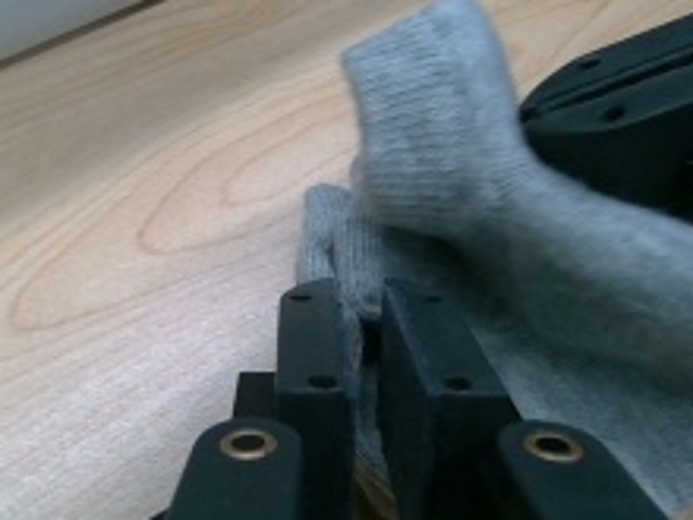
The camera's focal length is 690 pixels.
### How far is the spot at pixel 338,411 to the cloth at pixel 600,313?
[a] 4.1 cm [b] 6.7 cm
[a]

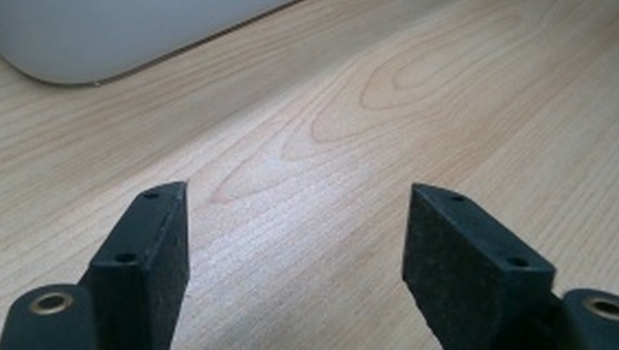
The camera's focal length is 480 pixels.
### How far is the spot at pixel 114,132 to the spot at pixel 239,187?
[a] 8.8 cm [b] 4.8 cm [c] 16.2 cm
[b]

